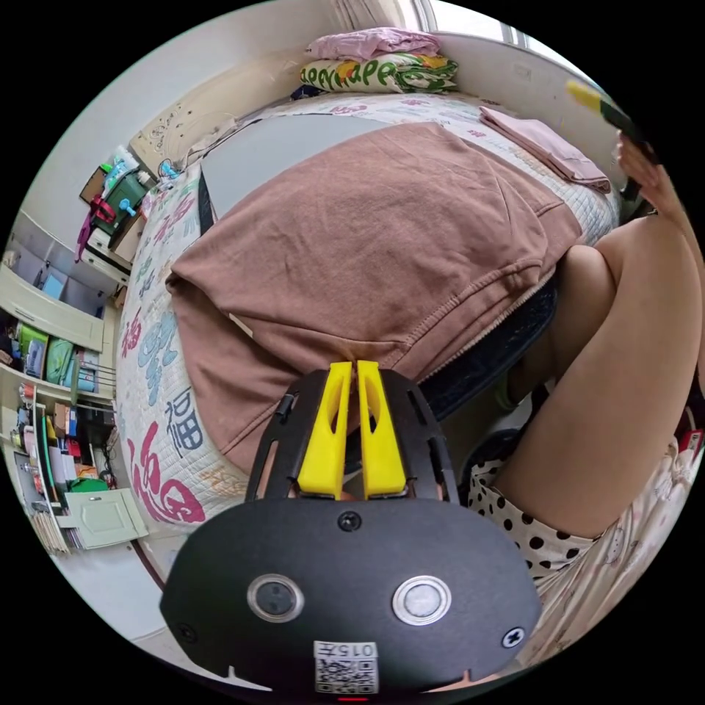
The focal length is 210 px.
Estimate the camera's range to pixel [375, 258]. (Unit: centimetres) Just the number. 19.7
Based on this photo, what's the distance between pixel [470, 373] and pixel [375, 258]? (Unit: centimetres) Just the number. 15.9
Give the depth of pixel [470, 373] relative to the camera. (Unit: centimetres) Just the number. 20.5
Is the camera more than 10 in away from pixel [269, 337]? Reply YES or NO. NO
